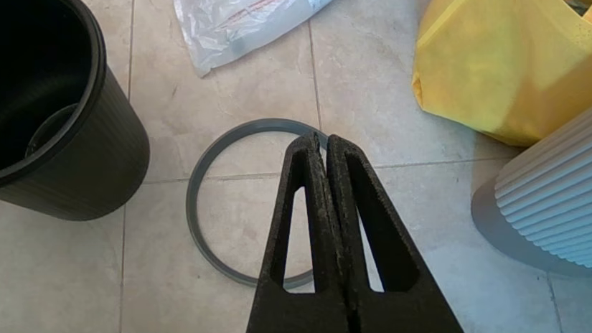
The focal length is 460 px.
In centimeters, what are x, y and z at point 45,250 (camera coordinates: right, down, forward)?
(-36.1, 12.0, 65.5)

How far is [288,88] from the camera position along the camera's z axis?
0.729 m

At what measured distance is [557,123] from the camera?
1.780 ft

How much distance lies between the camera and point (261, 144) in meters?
0.706

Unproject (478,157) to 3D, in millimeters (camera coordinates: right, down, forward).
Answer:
(274, -14, 702)

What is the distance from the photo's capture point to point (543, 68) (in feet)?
1.614

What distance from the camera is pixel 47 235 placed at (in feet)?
2.168

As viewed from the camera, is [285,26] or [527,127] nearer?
[527,127]

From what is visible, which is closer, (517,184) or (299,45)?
(517,184)

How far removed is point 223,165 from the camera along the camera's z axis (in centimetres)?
69.6

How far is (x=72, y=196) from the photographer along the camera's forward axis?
0.539m

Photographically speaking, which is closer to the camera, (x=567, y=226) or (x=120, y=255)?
(x=567, y=226)

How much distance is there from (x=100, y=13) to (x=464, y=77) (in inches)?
23.00

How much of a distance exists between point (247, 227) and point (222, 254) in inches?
2.04

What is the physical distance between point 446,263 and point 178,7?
55.6cm

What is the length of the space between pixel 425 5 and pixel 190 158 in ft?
1.513

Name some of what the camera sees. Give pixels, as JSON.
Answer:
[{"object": "hoop", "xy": [196, 222]}]

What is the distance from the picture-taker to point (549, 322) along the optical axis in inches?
25.84
